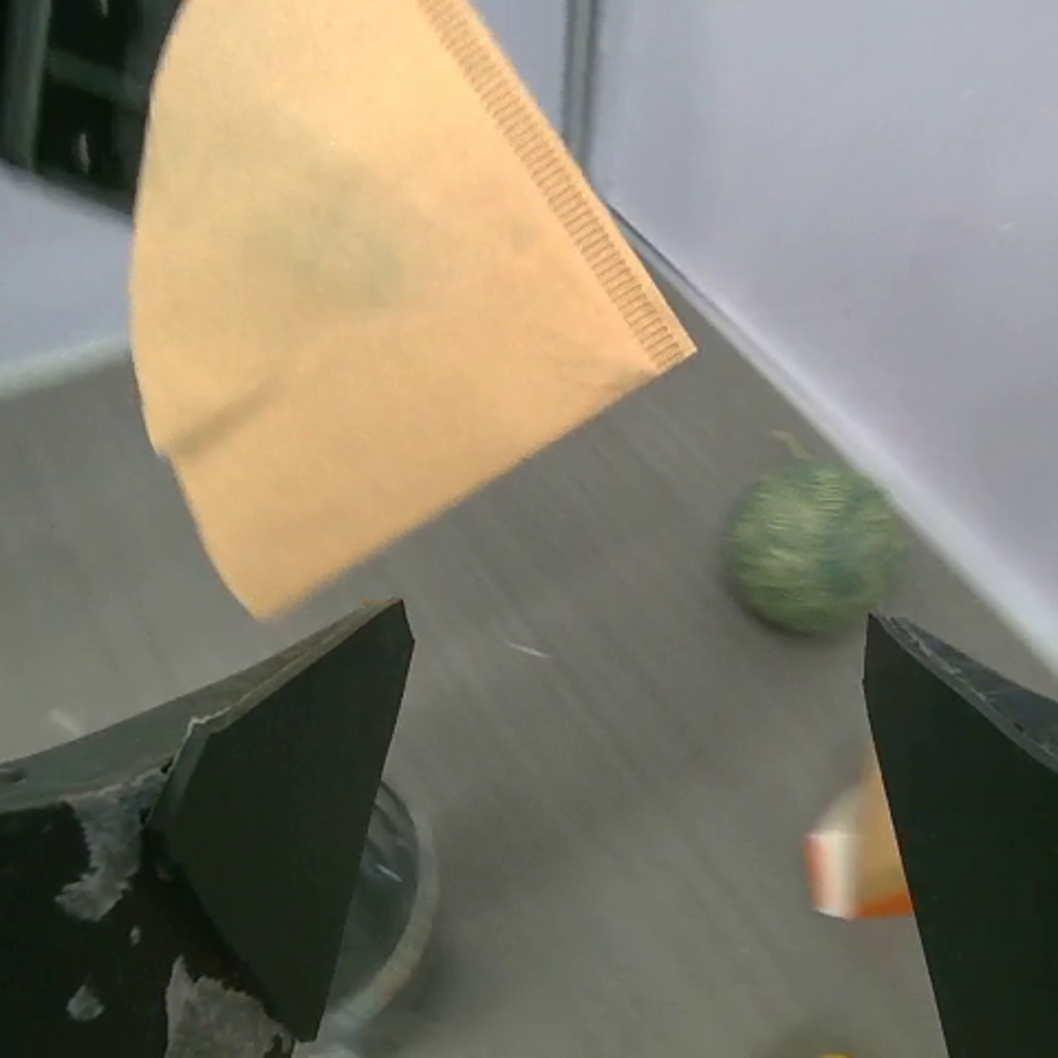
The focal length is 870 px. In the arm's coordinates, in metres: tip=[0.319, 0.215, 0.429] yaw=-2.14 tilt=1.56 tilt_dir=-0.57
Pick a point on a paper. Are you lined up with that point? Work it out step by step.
Paper: at (391, 296)
Going straight down, the gripper lands at: (569, 1034)
Offset right in the image ≈ -0.051 m
Offset up in the image ≈ 0.063 m
Image right, in the arm's axes = (cos(yaw), sin(yaw)) = (cos(-2.14), sin(-2.14)) = (-0.539, -0.842)
Image up, in the arm's axes = (-sin(yaw), cos(yaw)) = (0.842, -0.539)
Move = offset right × image right + offset up × image up = -0.051 × (-0.539, -0.842) + 0.063 × (0.842, -0.539) = (0.081, 0.009) m
Target = tip + move = (0.319, 0.215) + (0.081, 0.009) = (0.400, 0.224) m
Length of the move = √(0.081² + 0.009²) = 0.081 m
Lined up (within 0.02 m)? 0.081 ≥ 0.02, so no
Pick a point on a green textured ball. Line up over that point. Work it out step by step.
Green textured ball: at (816, 534)
Going straight down, the gripper lands at: (569, 1034)
Offset right in the image ≈ 0.138 m
Offset up in the image ≈ 0.268 m
Image right, in the arm's axes = (cos(yaw), sin(yaw)) = (cos(-2.14), sin(-2.14)) = (-0.539, -0.842)
Image up, in the arm's axes = (-sin(yaw), cos(yaw)) = (0.842, -0.539)
Move = offset right × image right + offset up × image up = 0.138 × (-0.539, -0.842) + 0.268 × (0.842, -0.539) = (0.151, -0.261) m
Target = tip + move = (0.319, 0.215) + (0.151, -0.261) = (0.470, -0.046) m
Length of the move = √(0.151² + (-0.261)²) = 0.302 m
Lined up already (within 0.02 m)? 0.302 ≥ 0.02, so no
